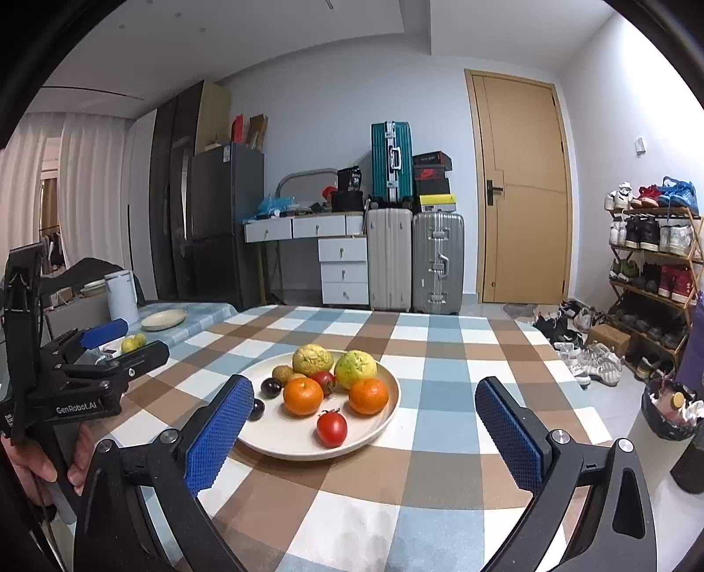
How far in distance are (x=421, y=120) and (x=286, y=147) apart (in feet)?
4.852

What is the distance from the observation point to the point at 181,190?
7.578 ft

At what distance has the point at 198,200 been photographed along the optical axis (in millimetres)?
2239

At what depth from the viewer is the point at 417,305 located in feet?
6.872

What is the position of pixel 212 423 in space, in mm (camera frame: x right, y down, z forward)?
(-50, 40, 73)

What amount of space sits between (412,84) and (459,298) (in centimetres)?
232.4

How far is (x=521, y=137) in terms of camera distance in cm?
213.5

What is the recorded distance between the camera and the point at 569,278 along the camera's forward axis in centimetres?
246.2

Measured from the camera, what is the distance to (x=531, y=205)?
2340 mm

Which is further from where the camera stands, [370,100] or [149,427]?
[370,100]

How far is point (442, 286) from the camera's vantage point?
2.002m

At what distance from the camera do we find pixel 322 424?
0.238m

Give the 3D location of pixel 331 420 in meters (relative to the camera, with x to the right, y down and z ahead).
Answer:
(-0.032, 0.111, 0.240)

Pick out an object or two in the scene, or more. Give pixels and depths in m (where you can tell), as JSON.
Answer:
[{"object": "tomato", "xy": [331, 427], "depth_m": 0.236}, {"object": "cream plate", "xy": [380, 423]}]

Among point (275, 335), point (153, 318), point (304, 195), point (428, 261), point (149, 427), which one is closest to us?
point (149, 427)

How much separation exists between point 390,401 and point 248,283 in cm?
249.3

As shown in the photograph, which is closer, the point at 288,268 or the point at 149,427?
the point at 149,427

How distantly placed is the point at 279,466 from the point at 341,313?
0.467m
